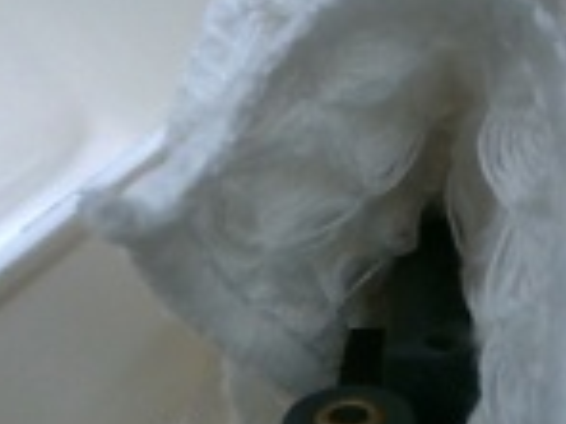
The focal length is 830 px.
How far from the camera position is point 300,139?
0.277 ft

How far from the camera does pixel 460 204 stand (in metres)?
0.09

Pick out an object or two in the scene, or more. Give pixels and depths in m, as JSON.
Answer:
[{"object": "white knitted cloth", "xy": [414, 112], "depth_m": 0.083}]

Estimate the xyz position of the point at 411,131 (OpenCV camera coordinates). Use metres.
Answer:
(0.013, -0.008, 0.084)

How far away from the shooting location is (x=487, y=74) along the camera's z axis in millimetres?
77

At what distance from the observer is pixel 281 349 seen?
9.3 centimetres

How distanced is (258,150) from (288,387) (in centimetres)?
2.7

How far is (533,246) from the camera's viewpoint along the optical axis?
7.3 centimetres

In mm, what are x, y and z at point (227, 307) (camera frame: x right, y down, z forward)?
(-5, 10, 92)

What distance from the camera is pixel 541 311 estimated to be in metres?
0.07

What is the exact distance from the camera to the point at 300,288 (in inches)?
3.60

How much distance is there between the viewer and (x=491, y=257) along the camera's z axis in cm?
7.8

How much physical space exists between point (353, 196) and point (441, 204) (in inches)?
0.42
